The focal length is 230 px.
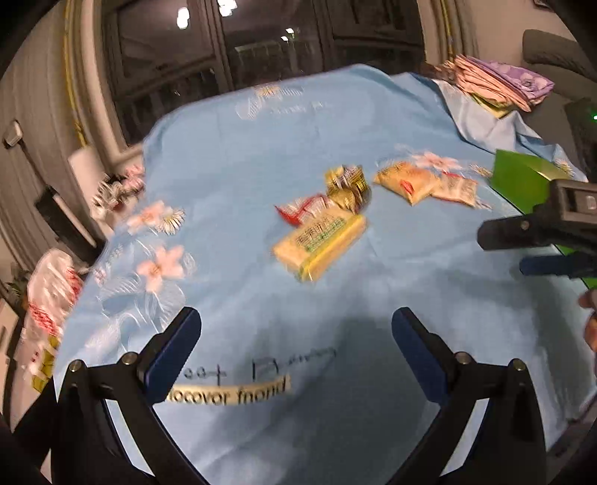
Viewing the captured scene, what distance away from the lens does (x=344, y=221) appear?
25.3 centimetres

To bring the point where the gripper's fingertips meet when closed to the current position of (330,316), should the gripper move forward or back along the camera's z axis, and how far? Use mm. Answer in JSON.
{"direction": "forward", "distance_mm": 49}

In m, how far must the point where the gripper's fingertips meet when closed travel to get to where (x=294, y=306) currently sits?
0.066

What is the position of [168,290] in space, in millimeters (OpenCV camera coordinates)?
(-150, 52, 229)

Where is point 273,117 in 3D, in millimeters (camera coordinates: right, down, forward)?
(-65, -325, 520)

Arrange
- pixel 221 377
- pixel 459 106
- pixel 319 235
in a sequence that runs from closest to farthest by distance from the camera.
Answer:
1. pixel 221 377
2. pixel 319 235
3. pixel 459 106

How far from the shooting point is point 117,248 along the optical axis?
0.313 meters

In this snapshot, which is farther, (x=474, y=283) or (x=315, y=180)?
(x=315, y=180)

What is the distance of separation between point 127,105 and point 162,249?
1.188 meters

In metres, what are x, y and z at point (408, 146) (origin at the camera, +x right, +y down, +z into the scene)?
(0.260, -0.232, 0.464)

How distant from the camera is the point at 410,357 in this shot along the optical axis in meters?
0.083

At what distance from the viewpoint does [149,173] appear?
50.7cm

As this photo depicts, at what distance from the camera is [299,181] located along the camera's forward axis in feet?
1.275

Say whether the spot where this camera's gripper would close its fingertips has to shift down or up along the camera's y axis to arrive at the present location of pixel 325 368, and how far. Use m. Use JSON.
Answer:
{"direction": "down", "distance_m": 0.052}

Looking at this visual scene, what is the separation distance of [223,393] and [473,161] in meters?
0.592

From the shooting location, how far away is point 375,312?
0.566ft

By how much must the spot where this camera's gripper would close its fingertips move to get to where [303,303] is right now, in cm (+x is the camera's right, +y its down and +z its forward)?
(0.4, 1.7, 6.4)

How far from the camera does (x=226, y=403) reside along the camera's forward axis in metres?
0.129

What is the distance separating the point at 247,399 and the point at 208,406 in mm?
31

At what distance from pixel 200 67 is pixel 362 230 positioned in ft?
3.910

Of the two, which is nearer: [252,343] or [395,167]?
[252,343]

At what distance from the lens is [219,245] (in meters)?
0.281

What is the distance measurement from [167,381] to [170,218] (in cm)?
34.5

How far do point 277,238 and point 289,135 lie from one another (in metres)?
0.365

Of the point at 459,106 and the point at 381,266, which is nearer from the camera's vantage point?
the point at 381,266

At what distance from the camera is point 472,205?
25.4 cm

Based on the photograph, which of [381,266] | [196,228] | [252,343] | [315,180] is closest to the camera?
[252,343]
